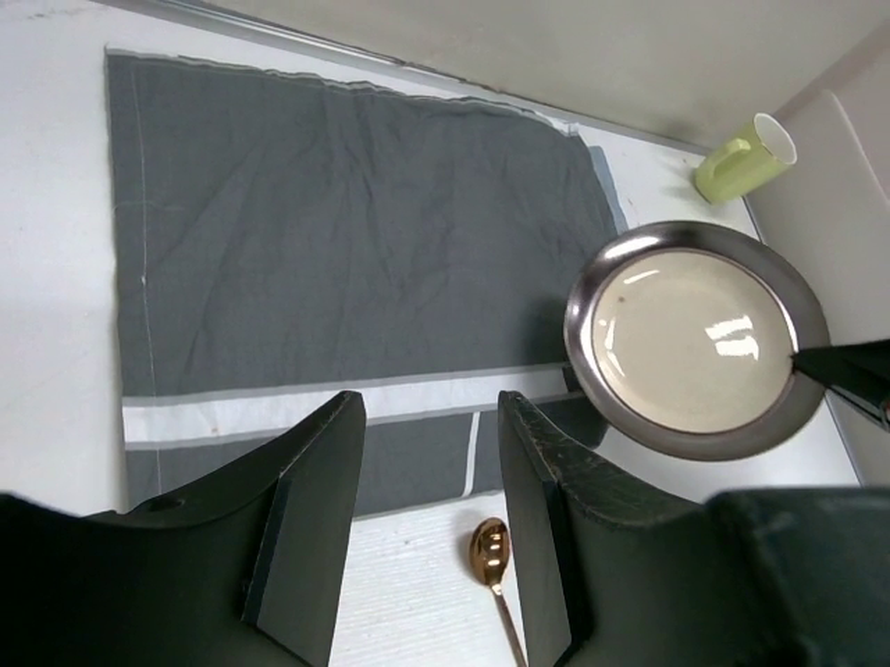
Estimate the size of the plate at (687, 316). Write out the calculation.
Physical span ≈ 19.7 cm
Edges: (565, 327), (795, 350)
Span in the image = √((795 − 565)² + (350 − 327)²) = 231 px
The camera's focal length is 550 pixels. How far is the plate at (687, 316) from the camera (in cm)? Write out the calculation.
Depth = focal length × physical span ÷ span in the image = 550 × 19.7 ÷ 231 = 46.9 cm
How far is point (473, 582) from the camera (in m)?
0.422
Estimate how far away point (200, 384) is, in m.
0.380
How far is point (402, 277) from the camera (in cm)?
49.0
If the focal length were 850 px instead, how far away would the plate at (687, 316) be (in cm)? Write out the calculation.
Depth = focal length × physical span ÷ span in the image = 850 × 19.7 ÷ 231 = 72.5 cm
